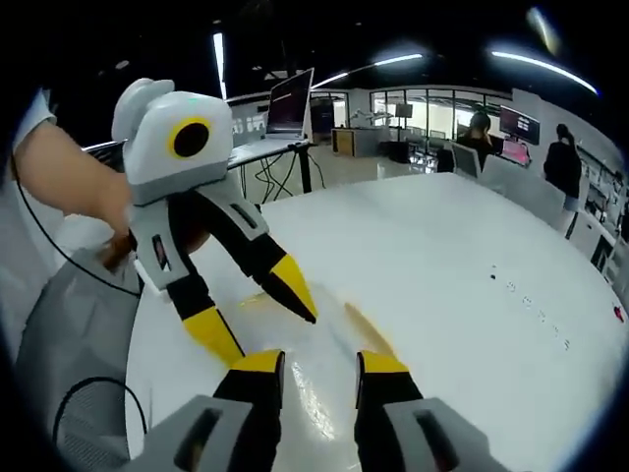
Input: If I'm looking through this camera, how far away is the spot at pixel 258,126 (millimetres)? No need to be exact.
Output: 4295 mm
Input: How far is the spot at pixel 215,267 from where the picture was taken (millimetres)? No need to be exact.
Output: 340 mm
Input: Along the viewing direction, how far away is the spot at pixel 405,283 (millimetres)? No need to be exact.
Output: 276 mm
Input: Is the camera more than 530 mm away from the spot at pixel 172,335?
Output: no
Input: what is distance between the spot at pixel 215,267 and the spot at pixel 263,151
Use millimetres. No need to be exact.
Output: 363 mm
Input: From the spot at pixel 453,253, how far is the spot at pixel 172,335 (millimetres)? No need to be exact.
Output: 476 mm
